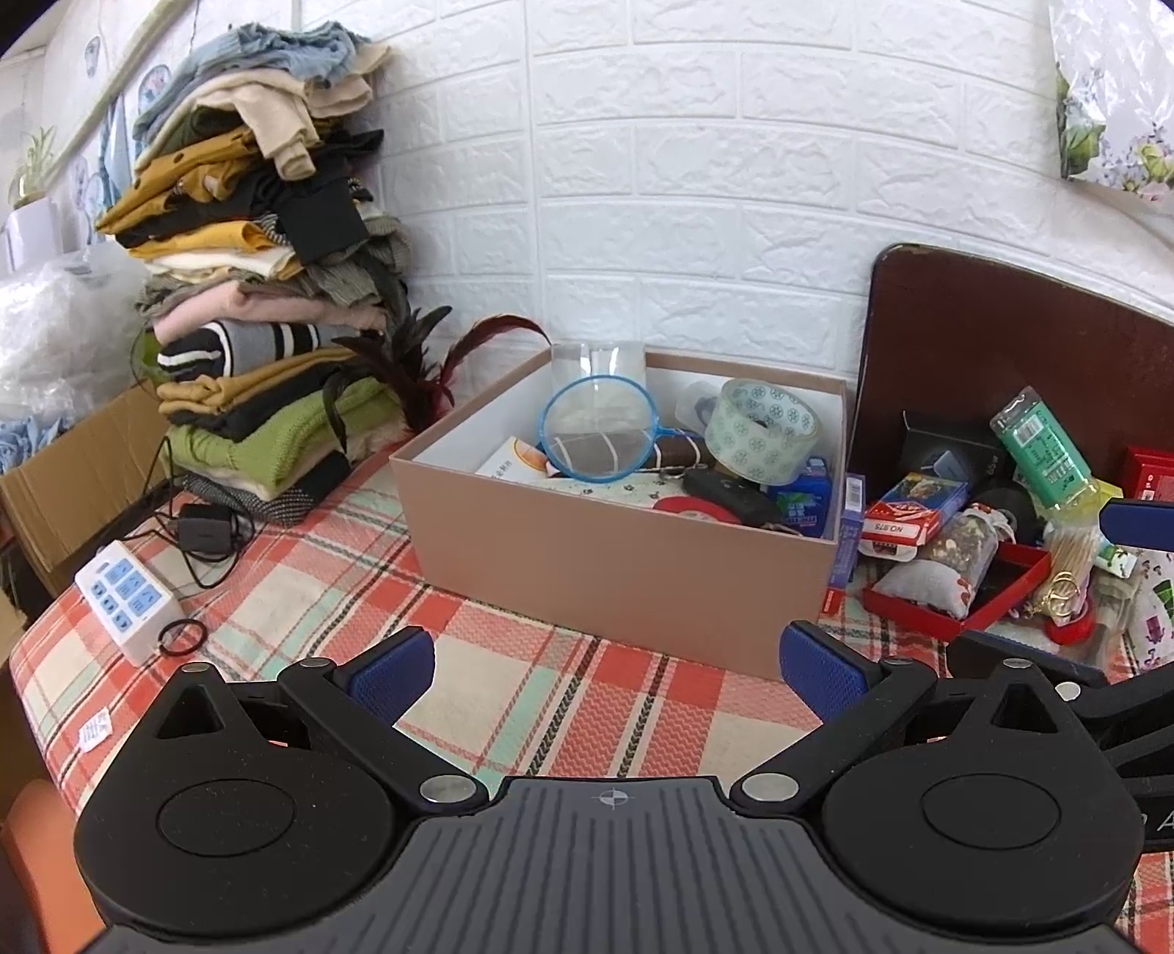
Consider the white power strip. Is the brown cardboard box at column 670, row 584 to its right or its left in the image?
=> right
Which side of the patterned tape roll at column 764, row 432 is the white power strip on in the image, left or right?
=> left
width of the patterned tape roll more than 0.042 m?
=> yes
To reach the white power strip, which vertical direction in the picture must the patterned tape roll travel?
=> down
